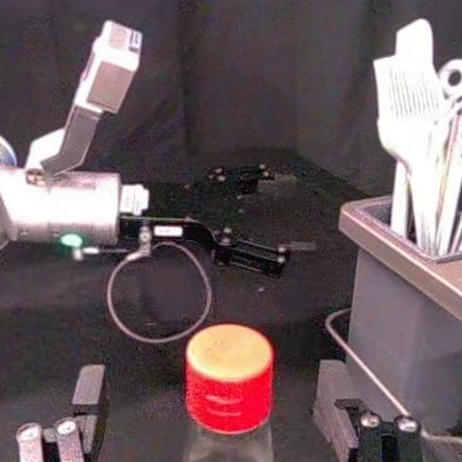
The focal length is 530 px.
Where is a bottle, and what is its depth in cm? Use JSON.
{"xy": [230, 387], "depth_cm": 16.5}
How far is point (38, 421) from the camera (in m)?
0.364
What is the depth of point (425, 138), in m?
0.255
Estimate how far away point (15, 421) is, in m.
0.365
